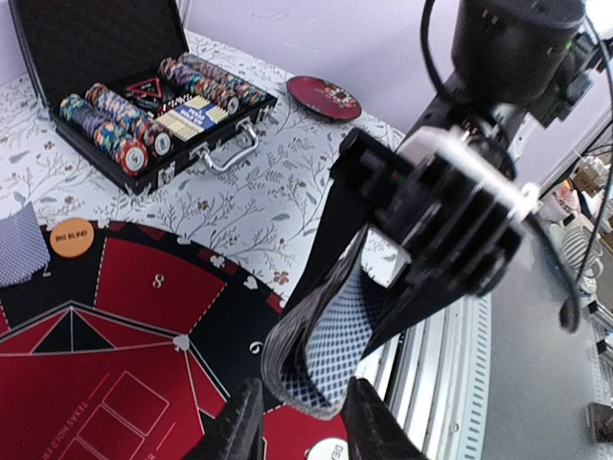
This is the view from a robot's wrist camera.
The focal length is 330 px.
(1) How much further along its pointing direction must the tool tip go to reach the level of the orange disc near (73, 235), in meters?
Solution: 0.179
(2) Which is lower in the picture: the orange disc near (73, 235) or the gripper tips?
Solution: the gripper tips
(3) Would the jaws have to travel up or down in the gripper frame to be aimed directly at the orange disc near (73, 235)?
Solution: down
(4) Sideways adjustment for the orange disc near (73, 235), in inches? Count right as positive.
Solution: -9.2
